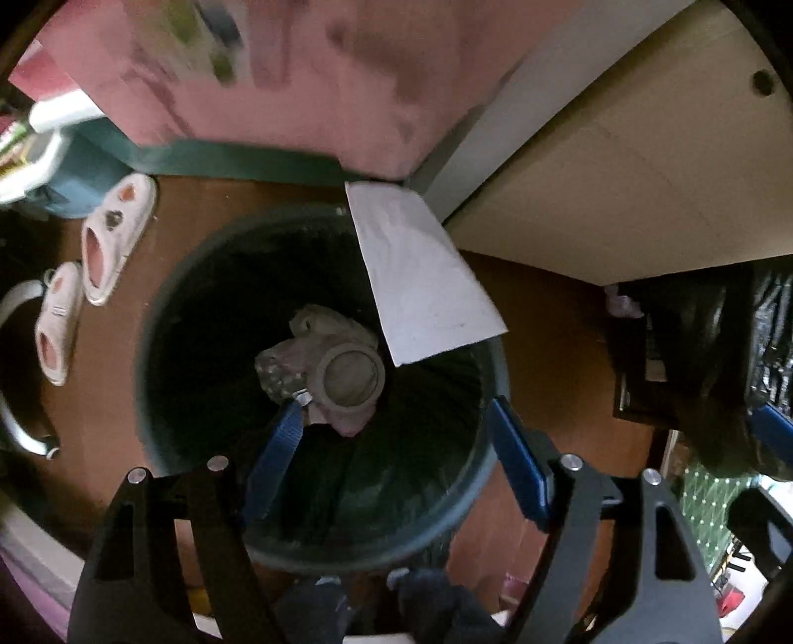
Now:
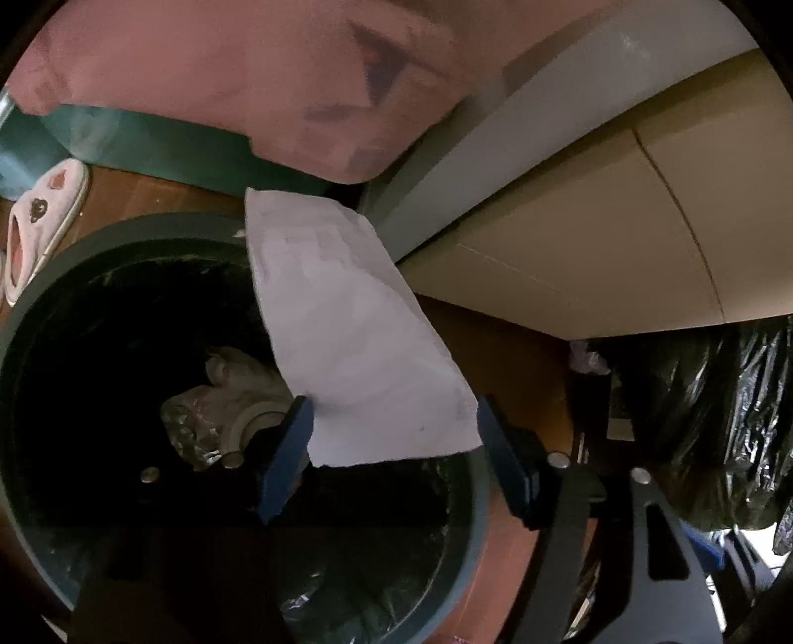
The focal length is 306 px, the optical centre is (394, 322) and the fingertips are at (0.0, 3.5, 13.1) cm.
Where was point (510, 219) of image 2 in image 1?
[519, 181]
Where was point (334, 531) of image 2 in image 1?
[401, 438]
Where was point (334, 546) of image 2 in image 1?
[399, 450]
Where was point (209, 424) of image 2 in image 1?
[296, 369]
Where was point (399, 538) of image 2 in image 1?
[449, 427]
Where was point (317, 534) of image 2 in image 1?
[388, 444]
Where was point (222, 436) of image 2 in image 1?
[309, 377]
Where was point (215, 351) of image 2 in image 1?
[302, 308]
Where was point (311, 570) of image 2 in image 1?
[383, 468]
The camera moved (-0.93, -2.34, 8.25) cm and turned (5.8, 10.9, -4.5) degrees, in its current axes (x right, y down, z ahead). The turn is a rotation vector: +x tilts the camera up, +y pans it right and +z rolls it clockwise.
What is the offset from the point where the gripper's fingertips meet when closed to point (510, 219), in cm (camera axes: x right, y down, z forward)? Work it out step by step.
Match in image 1: (519, 181)
Lens distortion: too large to triangulate
Depth by eye ~ 19.6 cm
Right of the camera ~ 8.2 cm
Down from the camera ~ -7.2 cm
Offset = (right, down, depth) - fingertips = (8.2, -7.2, 19.6) - (0.0, 3.5, 13.1) = (8.2, -10.7, 6.5) cm
Is that point where the fingertips would close? no
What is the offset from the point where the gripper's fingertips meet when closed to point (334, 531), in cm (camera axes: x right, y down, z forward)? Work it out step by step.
Match in image 1: (401, 438)
Lens distortion: too large to triangulate
Depth by eye ~ 21.6 cm
Right of the camera ~ -5.2 cm
Down from the camera ~ 18.1 cm
Offset = (right, down, depth) - fingertips = (-5.2, 18.1, 21.6) - (0.0, 3.5, 13.1) = (-5.2, 14.6, 8.5) cm
Is that point where the fingertips would close? no
